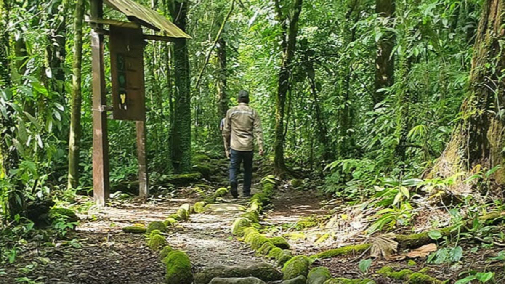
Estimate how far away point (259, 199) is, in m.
7.80
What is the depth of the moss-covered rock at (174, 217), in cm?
632.8
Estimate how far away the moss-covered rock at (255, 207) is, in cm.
708.6
